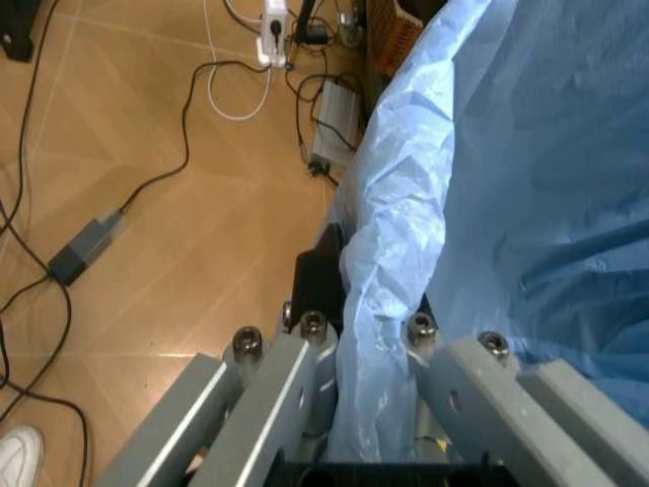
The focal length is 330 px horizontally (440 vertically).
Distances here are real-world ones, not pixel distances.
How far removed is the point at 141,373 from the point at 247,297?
0.918ft

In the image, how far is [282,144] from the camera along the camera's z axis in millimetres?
1079

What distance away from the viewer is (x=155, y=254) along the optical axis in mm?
859

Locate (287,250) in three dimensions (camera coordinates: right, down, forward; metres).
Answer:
(-0.107, 0.014, 0.961)

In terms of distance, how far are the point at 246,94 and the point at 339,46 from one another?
17.00 inches

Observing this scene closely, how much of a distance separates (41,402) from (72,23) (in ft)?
2.807

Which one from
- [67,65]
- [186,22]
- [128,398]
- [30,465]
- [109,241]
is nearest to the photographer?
[30,465]

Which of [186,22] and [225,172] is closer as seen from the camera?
[225,172]

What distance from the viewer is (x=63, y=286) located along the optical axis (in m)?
0.773

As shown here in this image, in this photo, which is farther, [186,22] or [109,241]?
[186,22]

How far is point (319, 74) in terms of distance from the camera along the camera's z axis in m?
1.229

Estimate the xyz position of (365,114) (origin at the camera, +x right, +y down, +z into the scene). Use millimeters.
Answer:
(150, -352, 1200)

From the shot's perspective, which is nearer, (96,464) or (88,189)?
(96,464)

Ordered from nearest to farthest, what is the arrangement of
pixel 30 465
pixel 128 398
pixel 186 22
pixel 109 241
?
1. pixel 30 465
2. pixel 128 398
3. pixel 109 241
4. pixel 186 22

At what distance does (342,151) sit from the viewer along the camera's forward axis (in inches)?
42.78

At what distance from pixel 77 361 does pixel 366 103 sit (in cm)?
104.6

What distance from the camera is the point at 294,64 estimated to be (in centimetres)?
121.0

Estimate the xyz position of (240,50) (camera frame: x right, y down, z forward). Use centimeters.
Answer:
(-29.6, -51.4, 116.7)

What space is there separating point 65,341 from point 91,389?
0.346 ft

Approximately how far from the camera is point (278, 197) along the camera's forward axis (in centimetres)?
101.2

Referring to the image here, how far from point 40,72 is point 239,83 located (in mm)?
562

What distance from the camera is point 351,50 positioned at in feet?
4.317

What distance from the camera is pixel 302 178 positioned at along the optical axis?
1.058 meters
